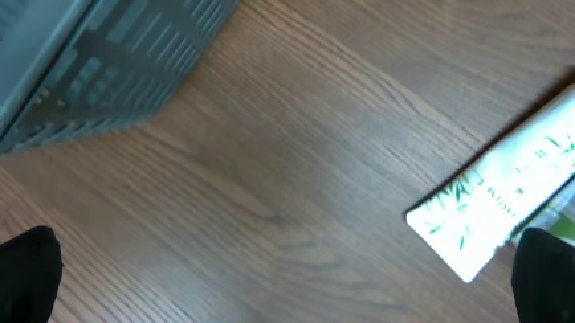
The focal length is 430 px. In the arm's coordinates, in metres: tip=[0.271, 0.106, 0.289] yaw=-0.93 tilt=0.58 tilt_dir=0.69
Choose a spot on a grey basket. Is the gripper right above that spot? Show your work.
Grey basket: at (44, 13)
Where the gripper would land: (288, 177)
Offset right in the image ≈ -0.078 m
Offset up in the image ≈ 0.067 m
Image right, in the arm's axes = (cos(yaw), sin(yaw)) = (cos(-0.93), sin(-0.93)) = (0.598, -0.802)
Image up, in the arm's axes = (-sin(yaw), cos(yaw)) = (0.802, 0.598)
Move = offset right × image right + offset up × image up = -0.078 × (0.598, -0.802) + 0.067 × (0.802, 0.598) = (0.007, 0.103) m
New position = tip + move = (0.271, 0.106) + (0.007, 0.103) = (0.278, 0.209) m
Distance to move = √(0.007² + 0.103²) = 0.103 m
Lined up (within 0.02 m)? 0.103 ≥ 0.02, so no
